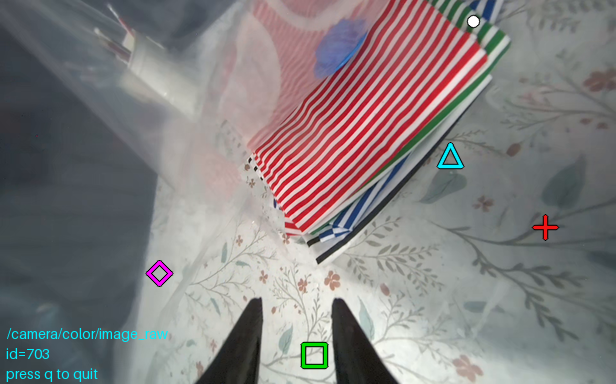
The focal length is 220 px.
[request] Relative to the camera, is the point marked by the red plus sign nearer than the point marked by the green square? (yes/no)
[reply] Yes
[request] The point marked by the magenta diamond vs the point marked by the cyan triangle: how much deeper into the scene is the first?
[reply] 10.3 inches
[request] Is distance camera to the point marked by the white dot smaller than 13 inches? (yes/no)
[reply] Yes
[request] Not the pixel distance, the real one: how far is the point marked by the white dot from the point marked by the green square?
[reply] 10.9 inches
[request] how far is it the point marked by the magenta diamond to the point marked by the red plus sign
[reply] 21.0 inches
